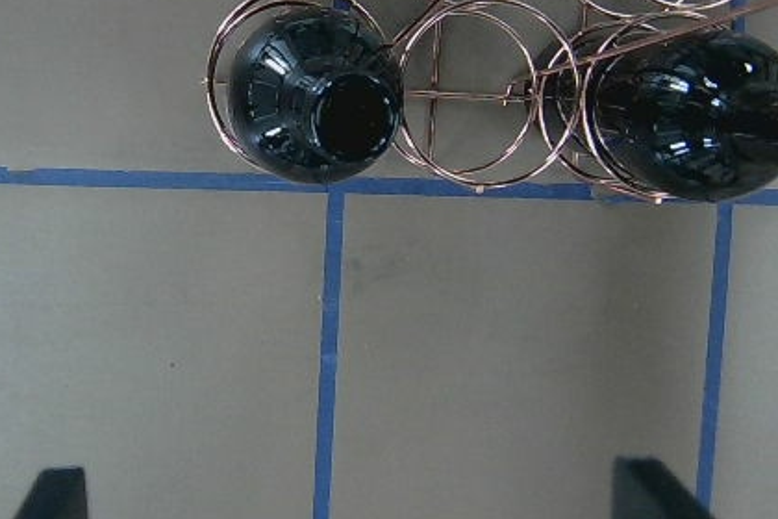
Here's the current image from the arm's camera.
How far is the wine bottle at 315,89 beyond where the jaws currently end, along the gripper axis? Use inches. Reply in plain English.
Approximately 3.8 inches.
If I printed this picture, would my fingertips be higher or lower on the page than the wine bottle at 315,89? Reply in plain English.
The fingertips are lower in the picture.
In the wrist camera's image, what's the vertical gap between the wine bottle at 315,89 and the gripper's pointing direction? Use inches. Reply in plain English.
2.8 inches up in the tool frame.
